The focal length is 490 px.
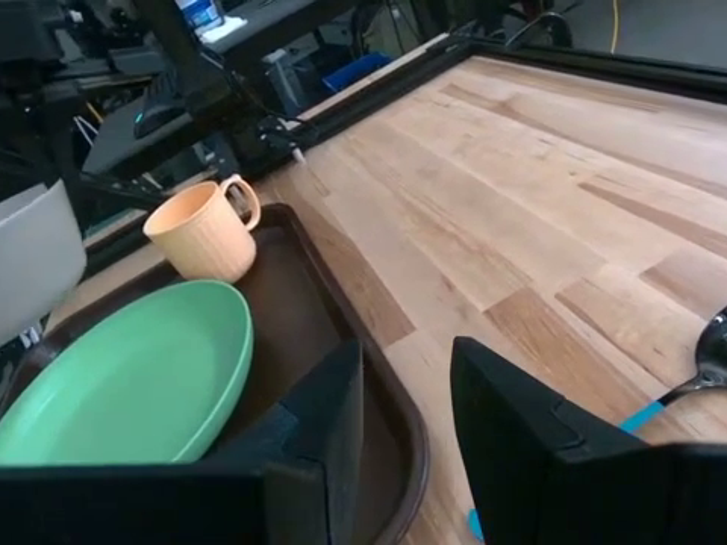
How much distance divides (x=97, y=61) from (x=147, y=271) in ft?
0.983

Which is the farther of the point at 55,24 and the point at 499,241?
the point at 499,241

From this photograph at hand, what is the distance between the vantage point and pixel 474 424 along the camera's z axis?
86 mm

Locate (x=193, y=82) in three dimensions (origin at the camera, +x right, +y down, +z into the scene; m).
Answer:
(-0.220, -0.245, 0.626)

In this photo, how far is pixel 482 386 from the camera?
0.265 ft

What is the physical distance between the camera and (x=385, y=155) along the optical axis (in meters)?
0.617

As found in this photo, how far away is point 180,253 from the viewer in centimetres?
48.0

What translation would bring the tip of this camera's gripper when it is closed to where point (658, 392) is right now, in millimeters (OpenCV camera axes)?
(145, 44, 147)

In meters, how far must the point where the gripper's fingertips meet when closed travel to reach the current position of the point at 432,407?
0.211

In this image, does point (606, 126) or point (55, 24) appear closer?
point (55, 24)

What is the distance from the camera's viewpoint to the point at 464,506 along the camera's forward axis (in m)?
0.253

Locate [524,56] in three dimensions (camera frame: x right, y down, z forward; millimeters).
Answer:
(211, -282, 641)

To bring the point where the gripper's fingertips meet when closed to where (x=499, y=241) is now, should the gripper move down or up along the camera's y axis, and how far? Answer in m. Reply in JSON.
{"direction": "up", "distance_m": 0.044}

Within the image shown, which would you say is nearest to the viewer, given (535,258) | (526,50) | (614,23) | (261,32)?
(535,258)

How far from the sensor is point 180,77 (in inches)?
24.35

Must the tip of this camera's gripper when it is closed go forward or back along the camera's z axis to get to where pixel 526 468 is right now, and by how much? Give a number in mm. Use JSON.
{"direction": "back", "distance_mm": 43}

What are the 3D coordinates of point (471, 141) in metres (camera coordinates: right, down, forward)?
(0.121, -0.146, 0.549)

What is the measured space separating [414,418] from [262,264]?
0.297 m

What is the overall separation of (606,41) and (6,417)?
10.580 feet

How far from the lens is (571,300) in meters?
0.324

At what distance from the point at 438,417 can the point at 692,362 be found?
0.462 feet

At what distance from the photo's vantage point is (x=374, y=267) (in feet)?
1.460

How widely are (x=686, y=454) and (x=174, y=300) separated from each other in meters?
0.486

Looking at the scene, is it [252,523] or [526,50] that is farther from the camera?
[526,50]

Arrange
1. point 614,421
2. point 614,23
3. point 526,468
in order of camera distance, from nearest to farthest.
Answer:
point 526,468
point 614,421
point 614,23

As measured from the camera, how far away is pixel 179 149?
1036 millimetres

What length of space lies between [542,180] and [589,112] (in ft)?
0.379
